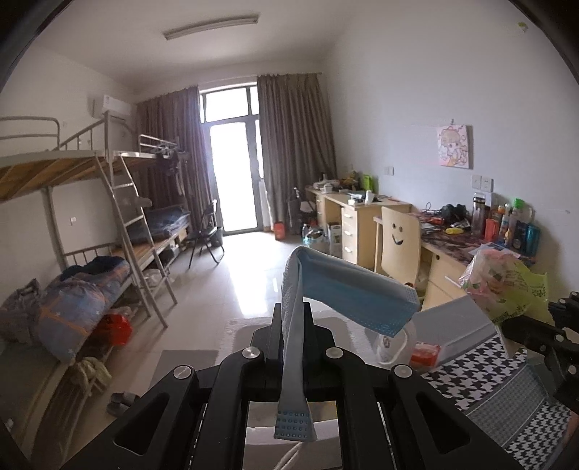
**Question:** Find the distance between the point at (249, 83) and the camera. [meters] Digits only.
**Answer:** 2.871

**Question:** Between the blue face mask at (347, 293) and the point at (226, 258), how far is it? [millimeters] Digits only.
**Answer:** 2875

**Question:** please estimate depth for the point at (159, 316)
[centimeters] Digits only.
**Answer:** 153.4

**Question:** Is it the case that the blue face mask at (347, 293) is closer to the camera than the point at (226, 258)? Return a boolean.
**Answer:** True

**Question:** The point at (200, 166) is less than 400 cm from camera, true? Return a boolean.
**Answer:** True

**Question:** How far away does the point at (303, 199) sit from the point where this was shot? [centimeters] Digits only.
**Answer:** 321.5

